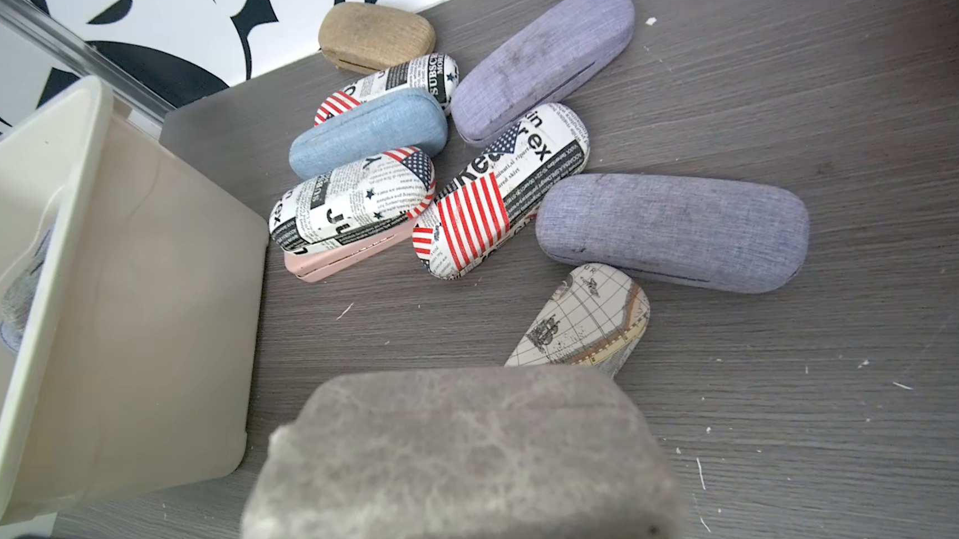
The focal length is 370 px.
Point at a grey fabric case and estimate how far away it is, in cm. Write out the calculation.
Position in the image: (699, 231)
Edges: (666, 280), (679, 177)
Size in pixels = sqrt((679 - 666)**2 + (280 - 177)**2) = 104 px
True size ~ 6.2 cm
Depth = focal length * true size / size in pixels = 370 * 6.2 / 104 = 22.1 cm
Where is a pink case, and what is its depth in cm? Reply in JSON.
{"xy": [312, 266], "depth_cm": 36.3}
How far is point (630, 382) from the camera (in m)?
0.252
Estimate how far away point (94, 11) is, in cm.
49.9
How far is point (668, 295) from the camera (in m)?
0.254
